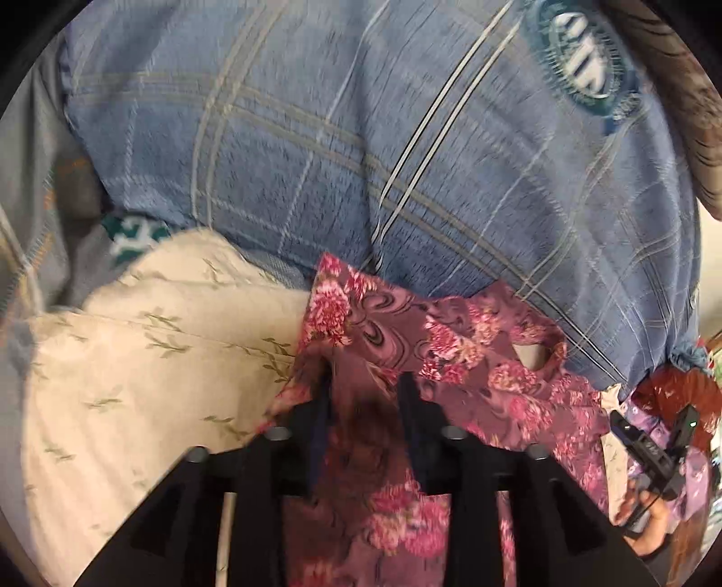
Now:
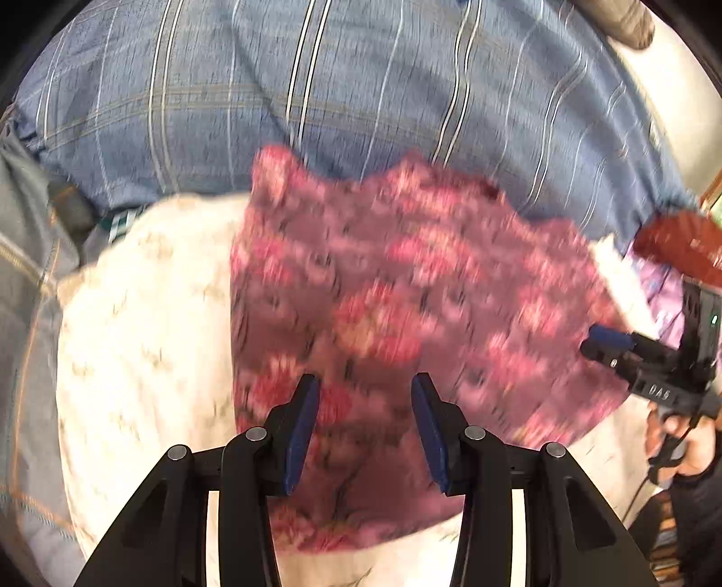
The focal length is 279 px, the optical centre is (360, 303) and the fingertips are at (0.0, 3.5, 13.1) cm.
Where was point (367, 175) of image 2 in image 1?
[436, 296]
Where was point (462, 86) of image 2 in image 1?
[572, 232]
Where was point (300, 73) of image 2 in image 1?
[418, 147]
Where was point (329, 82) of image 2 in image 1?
[448, 175]
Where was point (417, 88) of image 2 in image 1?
[531, 220]
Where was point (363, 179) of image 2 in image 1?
[430, 297]
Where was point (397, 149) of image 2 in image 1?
[482, 278]
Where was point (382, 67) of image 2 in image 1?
[508, 182]
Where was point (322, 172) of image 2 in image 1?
[392, 277]
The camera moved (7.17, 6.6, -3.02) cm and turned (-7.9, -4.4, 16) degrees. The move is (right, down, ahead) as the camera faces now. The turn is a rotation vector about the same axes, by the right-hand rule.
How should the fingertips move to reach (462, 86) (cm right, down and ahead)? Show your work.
In image 1: (572, 232)
Lens distortion: too large to triangulate
Estimated depth ≈ 18.5 cm
Right of the camera ≈ 9.3 cm
Down from the camera ≈ -19.9 cm
Offset = (right, down, depth) - fingertips = (9.3, -19.9, 18.5) - (0.0, 3.5, 13.1) = (9.3, -23.4, 5.4) cm
Would the fingertips close on that exact spot? no
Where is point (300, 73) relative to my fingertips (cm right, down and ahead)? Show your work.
In image 1: (418, 147)
Lens distortion: too large to triangulate
Estimated depth ≈ 18.0 cm
Right of the camera ≈ -5.3 cm
Down from the camera ≈ -20.4 cm
Offset = (right, down, depth) - fingertips = (-5.3, -20.4, 18.0) - (0.0, 3.5, 13.1) = (-5.3, -23.9, 4.9) cm
Would the fingertips close on that exact spot? no
